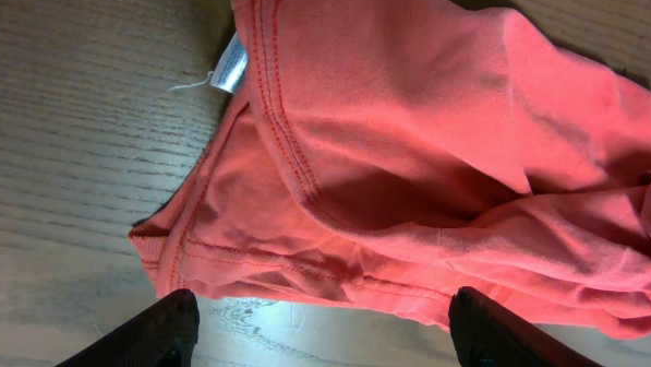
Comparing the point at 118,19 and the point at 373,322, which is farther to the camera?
the point at 373,322

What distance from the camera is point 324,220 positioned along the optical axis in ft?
0.55

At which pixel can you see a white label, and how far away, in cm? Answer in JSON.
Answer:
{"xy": [230, 64], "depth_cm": 14.7}

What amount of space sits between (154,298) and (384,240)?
0.419 ft

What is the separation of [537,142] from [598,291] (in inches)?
4.50

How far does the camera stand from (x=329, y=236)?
18.3cm

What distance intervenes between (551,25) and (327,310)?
0.20 m

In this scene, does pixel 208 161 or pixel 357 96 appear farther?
pixel 208 161

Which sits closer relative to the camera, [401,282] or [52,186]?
[52,186]

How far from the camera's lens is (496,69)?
14.9 centimetres

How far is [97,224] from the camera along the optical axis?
169mm

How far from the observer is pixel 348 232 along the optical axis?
0.556ft

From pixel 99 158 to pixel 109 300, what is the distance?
0.263 feet

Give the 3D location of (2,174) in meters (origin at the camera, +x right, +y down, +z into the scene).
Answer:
(-0.140, -0.004, 0.152)

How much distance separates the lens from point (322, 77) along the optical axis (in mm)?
140

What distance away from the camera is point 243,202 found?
172 millimetres

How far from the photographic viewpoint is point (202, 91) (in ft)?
0.51

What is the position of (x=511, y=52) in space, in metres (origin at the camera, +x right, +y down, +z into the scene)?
(0.082, -0.058, 0.155)
